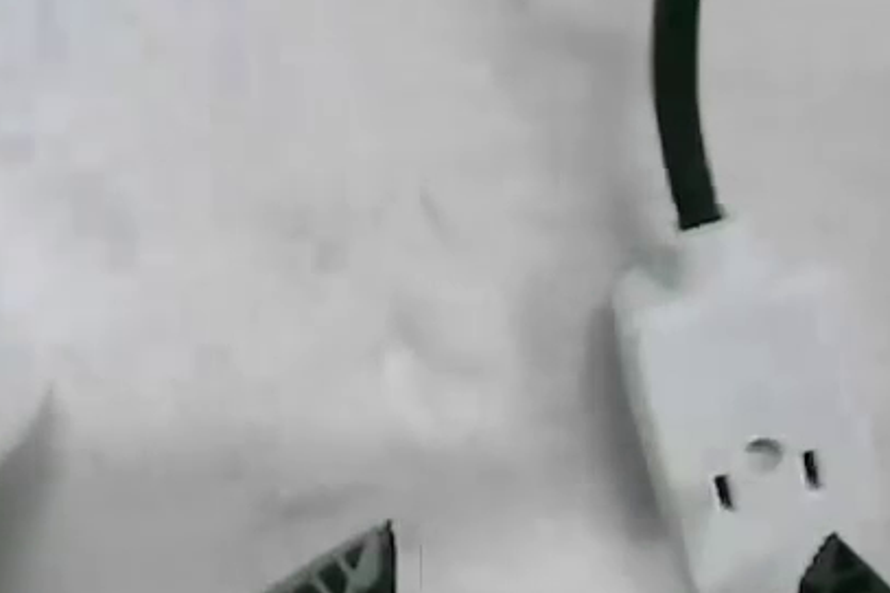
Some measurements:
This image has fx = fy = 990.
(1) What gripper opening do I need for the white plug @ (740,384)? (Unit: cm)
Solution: about 3.0cm
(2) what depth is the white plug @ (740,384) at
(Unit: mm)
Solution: about 143mm
